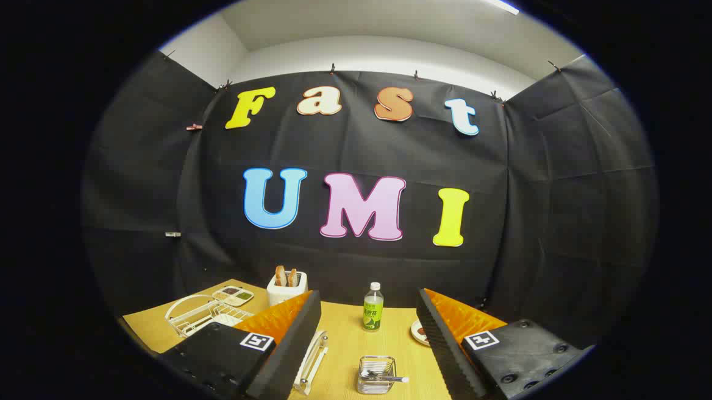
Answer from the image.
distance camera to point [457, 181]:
853 mm.
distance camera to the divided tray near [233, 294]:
620 mm.
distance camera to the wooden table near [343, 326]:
555 mm.
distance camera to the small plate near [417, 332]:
480 mm.
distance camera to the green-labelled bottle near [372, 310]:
504 mm.
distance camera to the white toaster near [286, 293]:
511 mm.
